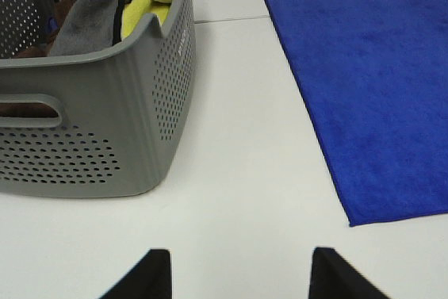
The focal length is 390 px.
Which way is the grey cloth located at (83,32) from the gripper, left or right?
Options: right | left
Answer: left
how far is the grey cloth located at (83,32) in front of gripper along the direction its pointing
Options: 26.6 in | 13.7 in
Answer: 13.7 in
